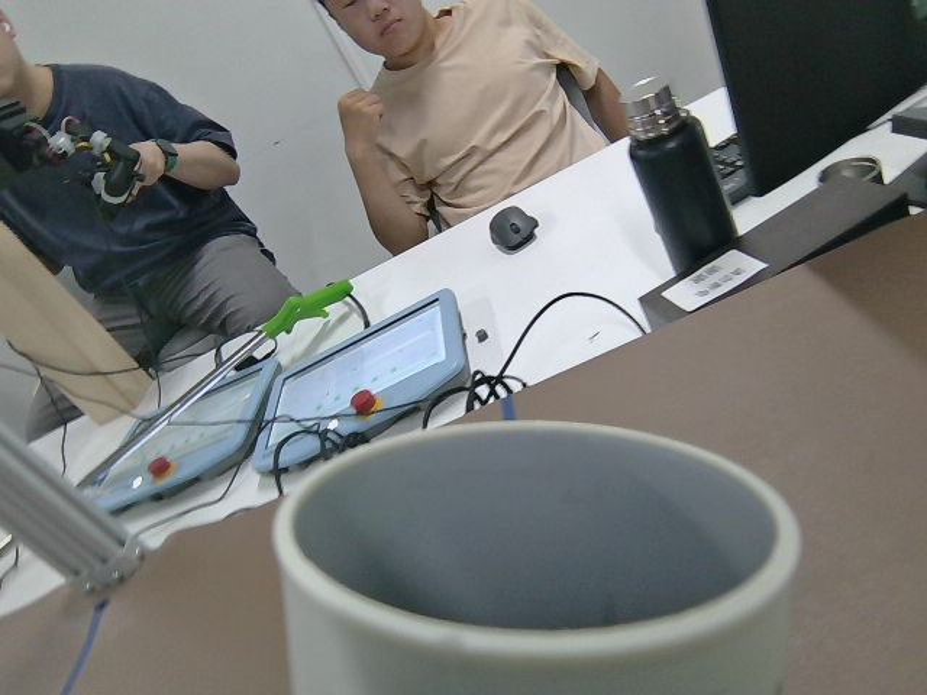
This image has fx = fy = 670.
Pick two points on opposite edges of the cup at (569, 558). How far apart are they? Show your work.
Actual size ≈ 8.4 cm
Opposite edges: (277, 558), (798, 558)
Size in pixels = 798 − 277 = 521 px
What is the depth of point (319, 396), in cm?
86.7
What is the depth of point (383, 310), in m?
1.04
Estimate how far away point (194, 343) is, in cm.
143.2
